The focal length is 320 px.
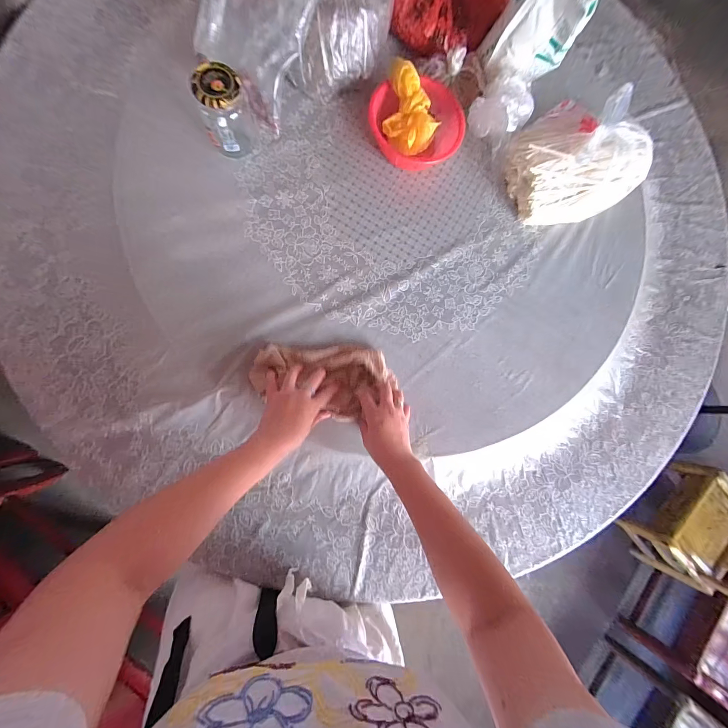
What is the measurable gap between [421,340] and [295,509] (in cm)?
38.4

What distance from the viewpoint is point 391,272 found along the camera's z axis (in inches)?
24.22

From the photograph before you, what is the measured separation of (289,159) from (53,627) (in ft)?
2.31

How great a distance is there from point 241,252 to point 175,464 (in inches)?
15.38

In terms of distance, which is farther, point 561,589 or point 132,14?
point 561,589

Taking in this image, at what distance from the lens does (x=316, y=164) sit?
2.038ft

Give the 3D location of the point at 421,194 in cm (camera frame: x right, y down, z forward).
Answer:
(11.4, -33.7, 64.4)

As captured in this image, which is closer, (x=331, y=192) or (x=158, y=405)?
(x=158, y=405)

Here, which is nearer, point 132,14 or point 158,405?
point 158,405

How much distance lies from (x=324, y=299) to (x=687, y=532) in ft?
5.24

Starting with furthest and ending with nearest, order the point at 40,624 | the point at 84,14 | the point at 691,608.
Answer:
the point at 691,608
the point at 84,14
the point at 40,624

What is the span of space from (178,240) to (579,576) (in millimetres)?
1952

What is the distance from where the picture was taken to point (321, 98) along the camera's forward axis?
2.029 feet

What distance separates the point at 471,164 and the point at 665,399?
0.65m

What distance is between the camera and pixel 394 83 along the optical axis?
1.906ft

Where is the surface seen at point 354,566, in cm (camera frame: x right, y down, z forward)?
(-1.7, 36.3, 58.1)

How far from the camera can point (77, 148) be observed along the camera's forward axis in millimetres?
590

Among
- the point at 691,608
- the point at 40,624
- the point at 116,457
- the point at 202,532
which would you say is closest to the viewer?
the point at 40,624

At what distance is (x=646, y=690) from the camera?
122.4cm

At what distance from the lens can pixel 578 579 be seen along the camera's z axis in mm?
1450

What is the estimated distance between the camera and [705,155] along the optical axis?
0.78m

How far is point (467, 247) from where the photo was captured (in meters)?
0.64

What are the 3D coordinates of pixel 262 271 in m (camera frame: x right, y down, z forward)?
(-0.185, -0.168, 0.587)
